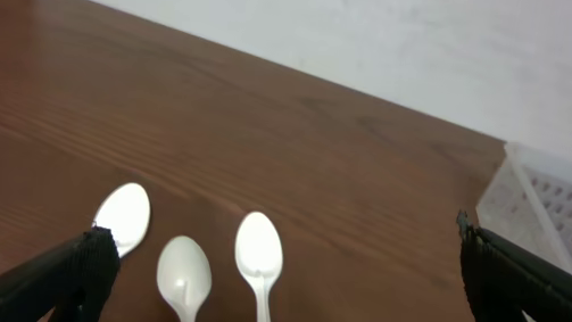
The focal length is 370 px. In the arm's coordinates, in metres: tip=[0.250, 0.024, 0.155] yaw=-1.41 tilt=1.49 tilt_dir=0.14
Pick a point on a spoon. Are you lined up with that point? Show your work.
Spoon: pixel (257, 249)
Going straight down, the gripper lands: below the picture
Offset right in the picture ≈ 0.023 m
Offset up in the picture ≈ 0.128 m
Picture right, in the arm's axes = (cos(yaw), sin(yaw)) = (cos(-1.41), sin(-1.41)) = (0.160, -0.987)
Picture up, in the arm's axes = (-sin(yaw), cos(yaw)) = (0.987, 0.160)
Move = offset right × picture right + offset up × picture up = 0.023 × (0.160, -0.987) + 0.128 × (0.987, 0.160) = (0.130, -0.002) m
Target = tip + move = (0.250, 0.024) + (0.130, -0.002) = (0.380, 0.022) m
Length of the move = √(0.130² + (-0.002)²) = 0.130 m
Lined up (within 0.02 m)? 0.130 ≥ 0.02, so no
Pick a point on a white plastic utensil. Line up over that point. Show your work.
White plastic utensil: pixel (124, 212)
Going straight down, the gripper lands: below the picture
Offset right in the picture ≈ -0.082 m
Offset up in the picture ≈ 0.138 m
Picture right, in the arm's axes = (cos(yaw), sin(yaw)) = (cos(-1.41), sin(-1.41)) = (0.160, -0.987)
Picture up, in the arm's axes = (-sin(yaw), cos(yaw)) = (0.987, 0.160)
Move = offset right × picture right + offset up × picture up = -0.082 × (0.160, -0.987) + 0.138 × (0.987, 0.160) = (0.123, 0.103) m
Target = tip + move = (0.250, 0.024) + (0.123, 0.103) = (0.373, 0.127) m
Length of the move = √(0.123² + 0.103²) = 0.160 m
Lined up already (within 0.02 m)? 0.160 ≥ 0.02, so no
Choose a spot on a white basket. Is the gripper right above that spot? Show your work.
White basket: pixel (569, 213)
Going straight down, the gripper lands: below the picture
Offset right in the picture ≈ 0.333 m
Offset up in the picture ≈ 0.207 m
Picture right, in the arm's axes = (cos(yaw), sin(yaw)) = (cos(-1.41), sin(-1.41)) = (0.160, -0.987)
Picture up, in the arm's axes = (-sin(yaw), cos(yaw)) = (0.987, 0.160)
Move = offset right × picture right + offset up × picture up = 0.333 × (0.160, -0.987) + 0.207 × (0.987, 0.160) = (0.258, -0.296) m
Target = tip + move = (0.250, 0.024) + (0.258, -0.296) = (0.508, -0.272) m
Length of the move = √(0.258² + (-0.296)²) = 0.393 m
Lined up (within 0.02 m)? 0.393 ≥ 0.02, so no
